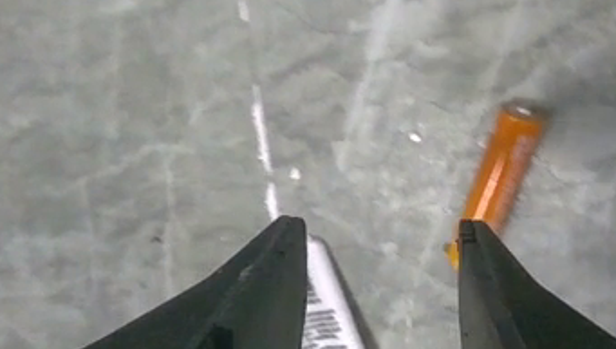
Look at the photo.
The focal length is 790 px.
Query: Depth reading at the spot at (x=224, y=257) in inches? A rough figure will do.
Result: 9 in
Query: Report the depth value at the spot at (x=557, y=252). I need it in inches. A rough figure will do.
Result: 7 in
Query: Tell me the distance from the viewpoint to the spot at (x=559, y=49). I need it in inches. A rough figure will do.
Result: 7 in
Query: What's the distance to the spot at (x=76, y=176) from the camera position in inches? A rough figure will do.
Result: 10 in
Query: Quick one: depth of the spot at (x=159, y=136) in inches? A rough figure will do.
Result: 9 in
